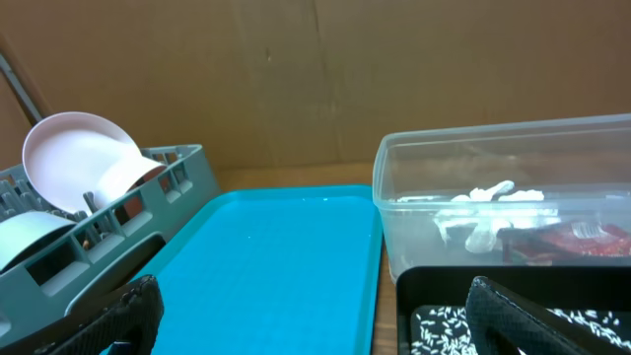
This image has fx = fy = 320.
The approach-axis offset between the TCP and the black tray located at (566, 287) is 13.6 cm.
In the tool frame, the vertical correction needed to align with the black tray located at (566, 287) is 12.6 cm down.
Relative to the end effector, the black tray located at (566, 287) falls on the right.
